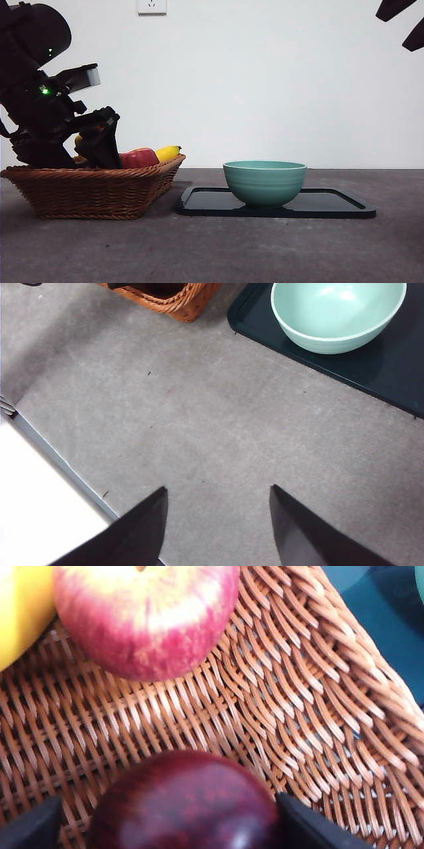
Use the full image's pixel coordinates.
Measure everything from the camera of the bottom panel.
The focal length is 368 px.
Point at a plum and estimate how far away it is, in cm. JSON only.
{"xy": [185, 839], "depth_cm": 10.0}
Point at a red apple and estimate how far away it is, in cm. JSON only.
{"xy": [148, 594], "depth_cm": 11.6}
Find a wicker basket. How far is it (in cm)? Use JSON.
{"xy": [327, 707], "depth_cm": 14.7}
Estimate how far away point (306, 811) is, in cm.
10.6
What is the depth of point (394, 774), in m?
0.135
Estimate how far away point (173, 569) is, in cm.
11.8
